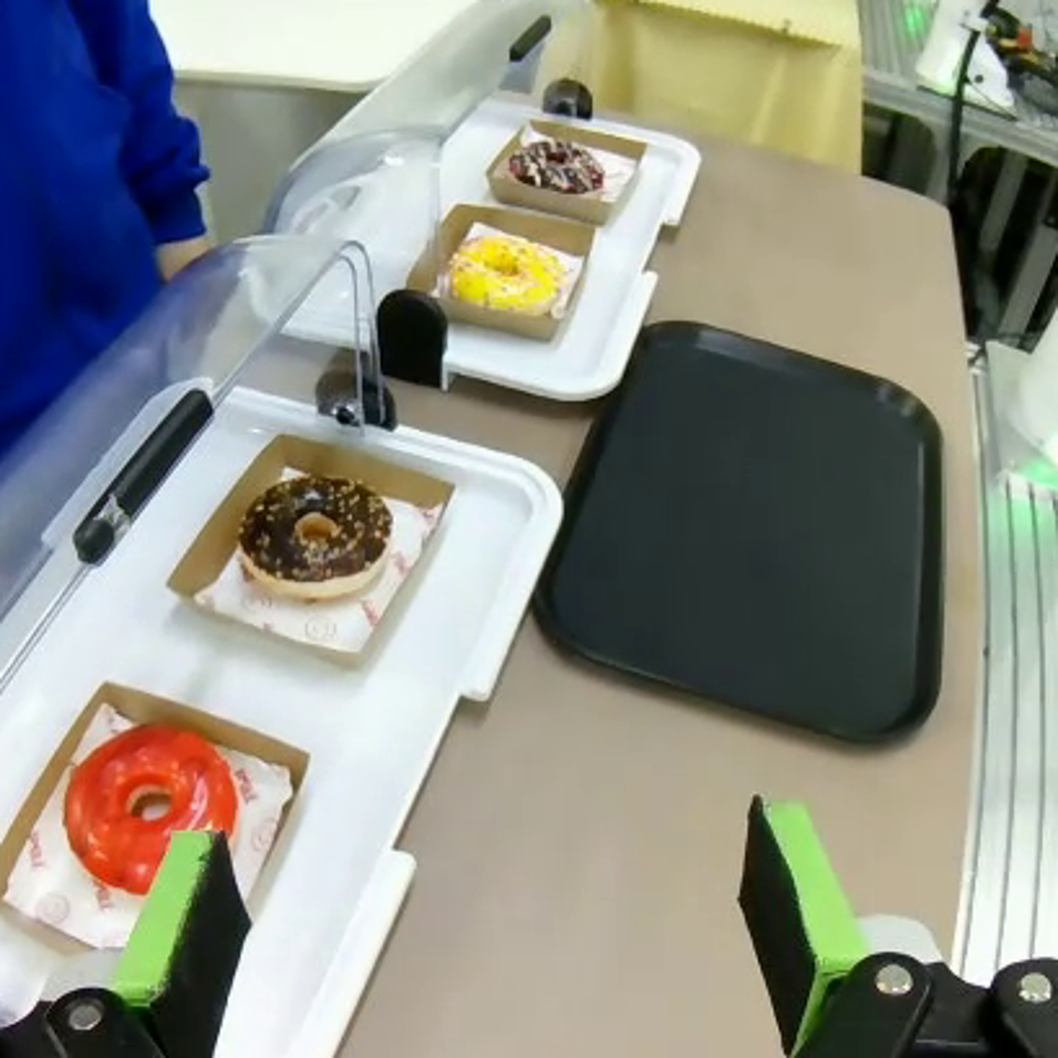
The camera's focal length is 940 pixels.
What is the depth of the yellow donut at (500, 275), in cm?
76.8
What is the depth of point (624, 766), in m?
0.504
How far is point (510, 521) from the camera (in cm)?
60.2
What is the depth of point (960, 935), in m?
0.517
